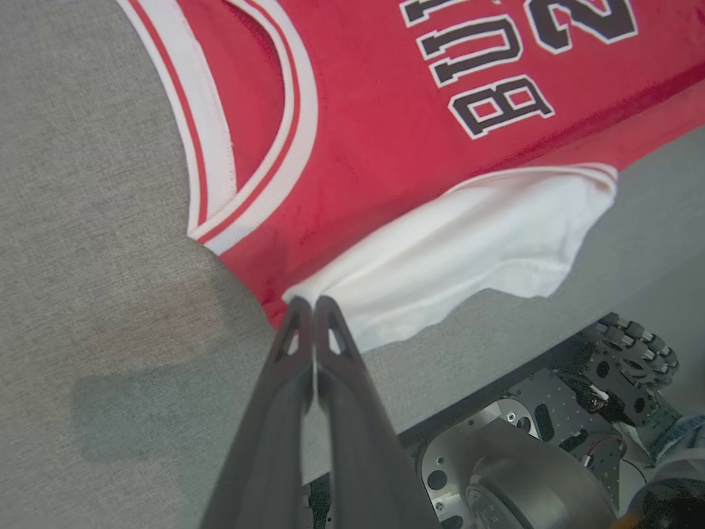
- Taking pixel (125,102) as the reference, how far behind it is pixel (638,193) in depth?
- 116 mm
- Pixel (608,23) nearer to the lens than pixel (177,266)?
- no
- Looking at this photo, what's the depth of pixel (346,192)?
- 186 mm
- Could you figure out which of pixel (198,396) and pixel (450,102) is farther away?
- pixel (450,102)
- Now find how far pixel (346,192) is from pixel (608,23).
- 212 mm
